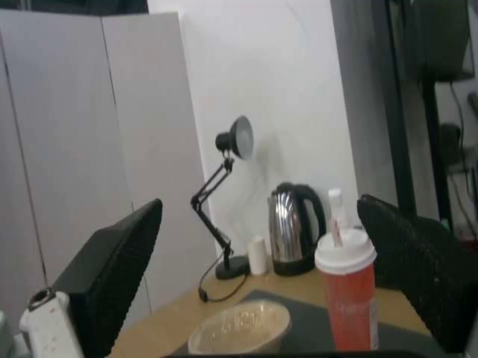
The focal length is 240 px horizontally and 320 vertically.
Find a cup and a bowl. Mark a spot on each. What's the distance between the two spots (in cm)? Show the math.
Cup: at (348, 293), depth ≈ 33.8 cm
Bowl: at (242, 325), depth ≈ 54.4 cm
Offset across the image ≈ 19.6 cm
Depth offset = 54.4 - 33.8 = 20.6 cm
Straight-line distance = √(offset across the image² + depth offset²) = √(19.6² + 20.6²) = 28.4 cm
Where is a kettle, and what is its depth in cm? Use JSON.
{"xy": [294, 233], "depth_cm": 82.1}
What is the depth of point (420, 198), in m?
1.03
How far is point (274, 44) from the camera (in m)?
0.92
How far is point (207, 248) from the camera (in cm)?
140.0
